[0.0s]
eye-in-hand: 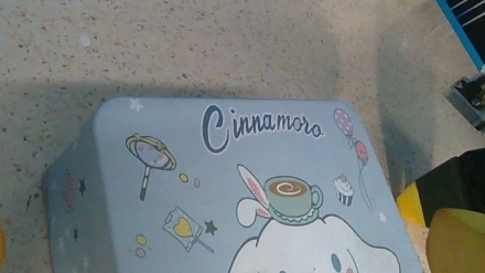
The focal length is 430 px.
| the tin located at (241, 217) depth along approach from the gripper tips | 65 mm |
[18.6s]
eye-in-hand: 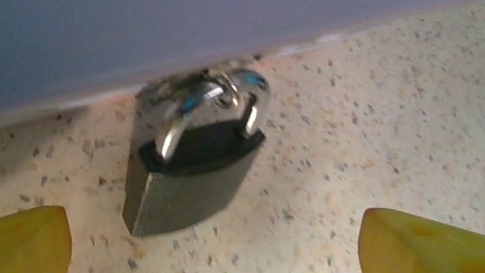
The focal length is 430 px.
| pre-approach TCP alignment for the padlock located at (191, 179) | Left by 5 mm, up by 8 mm |
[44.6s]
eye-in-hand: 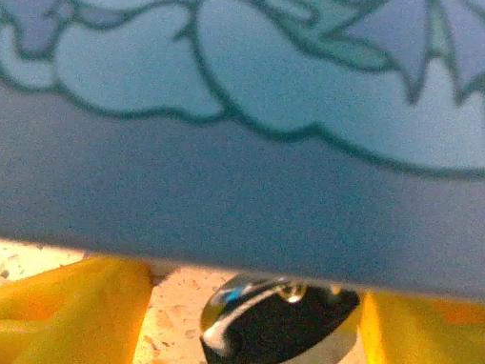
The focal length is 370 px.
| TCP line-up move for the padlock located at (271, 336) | Right by 5 mm, down by 1 mm |
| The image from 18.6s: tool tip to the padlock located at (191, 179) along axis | 7 mm |
